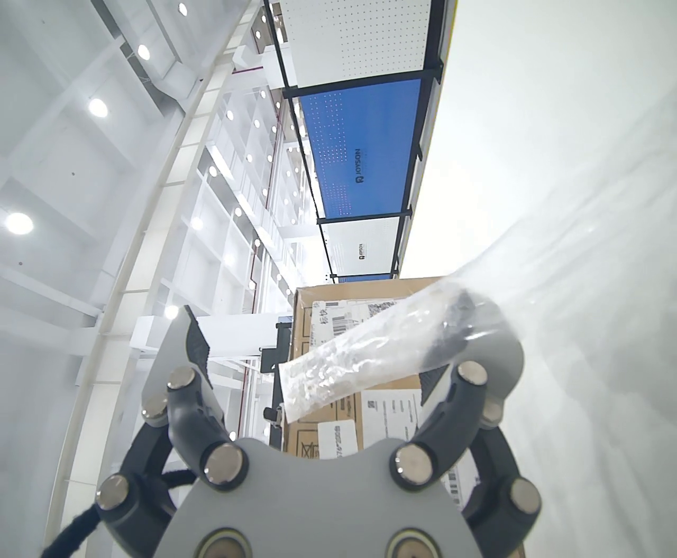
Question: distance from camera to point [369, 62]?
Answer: approximately 166.2 cm

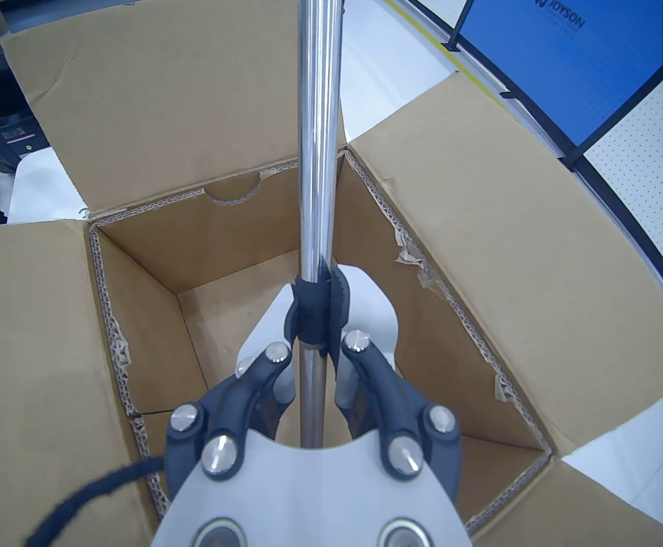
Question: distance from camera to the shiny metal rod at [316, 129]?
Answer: approximately 8.6 cm

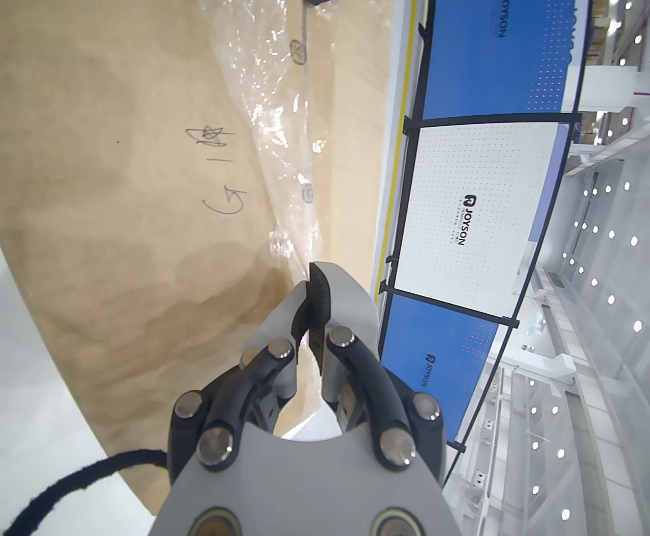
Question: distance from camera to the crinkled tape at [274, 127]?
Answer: approximately 12.5 cm

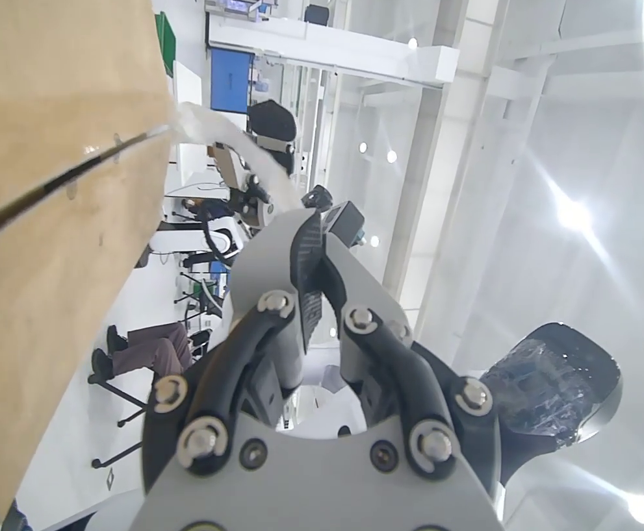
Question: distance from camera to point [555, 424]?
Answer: approximately 47.9 cm

